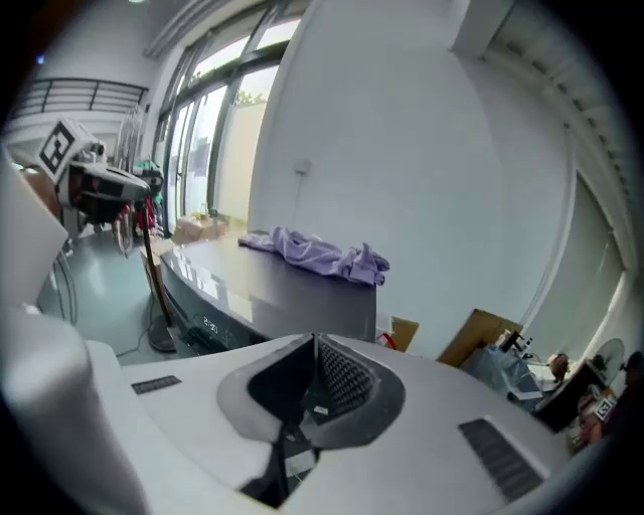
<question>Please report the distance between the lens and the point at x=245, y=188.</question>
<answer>approximately 133.2 cm</answer>
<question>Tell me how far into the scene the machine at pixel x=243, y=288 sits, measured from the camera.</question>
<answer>approximately 29.3 cm</answer>
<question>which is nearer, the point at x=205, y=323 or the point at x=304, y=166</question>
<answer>the point at x=205, y=323</answer>
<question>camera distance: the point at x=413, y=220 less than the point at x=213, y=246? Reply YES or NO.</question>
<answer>NO</answer>
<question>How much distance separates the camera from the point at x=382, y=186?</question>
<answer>approximately 71.4 cm</answer>
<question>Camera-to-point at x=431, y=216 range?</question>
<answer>approximately 67.5 cm</answer>
